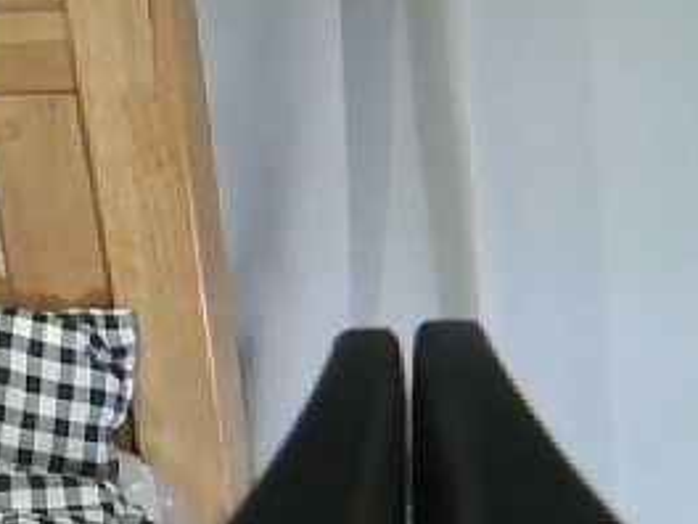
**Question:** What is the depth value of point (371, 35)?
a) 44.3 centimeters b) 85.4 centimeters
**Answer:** b) 85.4 centimeters

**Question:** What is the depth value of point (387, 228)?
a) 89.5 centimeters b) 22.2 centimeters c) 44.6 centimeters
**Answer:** a) 89.5 centimeters

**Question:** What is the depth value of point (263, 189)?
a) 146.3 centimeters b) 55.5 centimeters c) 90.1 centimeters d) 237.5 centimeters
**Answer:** c) 90.1 centimeters

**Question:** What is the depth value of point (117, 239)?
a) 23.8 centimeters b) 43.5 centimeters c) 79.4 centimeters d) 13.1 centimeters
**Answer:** c) 79.4 centimeters

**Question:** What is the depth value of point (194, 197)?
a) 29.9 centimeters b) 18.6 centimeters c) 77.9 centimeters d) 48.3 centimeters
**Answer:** c) 77.9 centimeters

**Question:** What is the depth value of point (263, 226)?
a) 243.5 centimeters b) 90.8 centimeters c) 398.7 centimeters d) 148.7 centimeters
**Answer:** b) 90.8 centimeters

